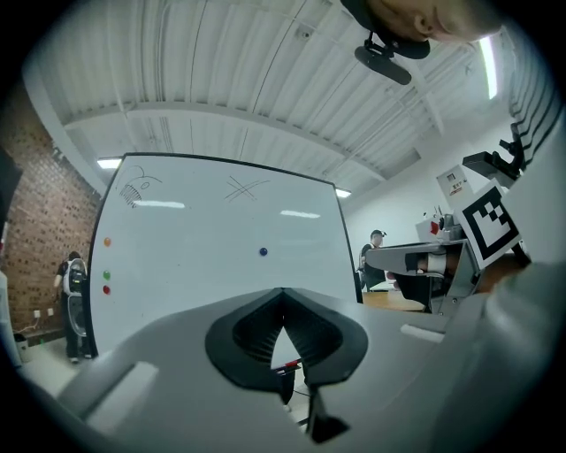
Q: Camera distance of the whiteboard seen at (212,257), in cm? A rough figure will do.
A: about 42 cm
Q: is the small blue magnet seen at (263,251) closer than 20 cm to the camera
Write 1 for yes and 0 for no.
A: 0
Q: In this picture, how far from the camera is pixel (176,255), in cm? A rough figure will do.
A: about 37 cm
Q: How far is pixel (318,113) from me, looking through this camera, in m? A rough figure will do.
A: about 1.44 m
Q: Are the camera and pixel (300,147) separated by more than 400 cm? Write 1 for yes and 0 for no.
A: 0
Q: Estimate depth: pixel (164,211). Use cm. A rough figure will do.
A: about 39 cm
